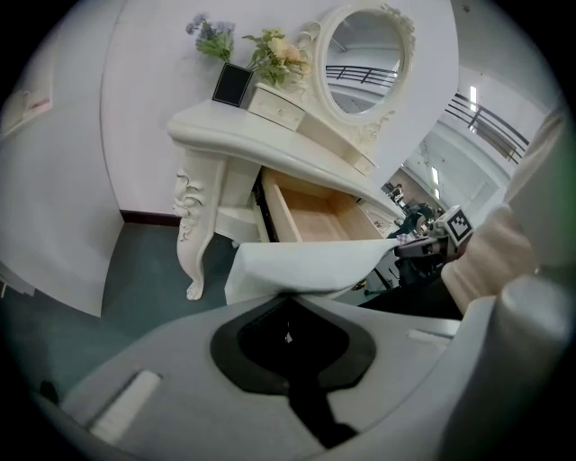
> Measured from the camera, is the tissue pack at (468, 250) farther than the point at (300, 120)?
I don't see any tissue pack in this image.
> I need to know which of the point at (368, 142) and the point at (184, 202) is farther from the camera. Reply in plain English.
The point at (368, 142) sits farther back.
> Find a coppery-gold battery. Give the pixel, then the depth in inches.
I don't see the coppery-gold battery anywhere in the frame.
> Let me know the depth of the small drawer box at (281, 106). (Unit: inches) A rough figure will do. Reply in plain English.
13 in or so.
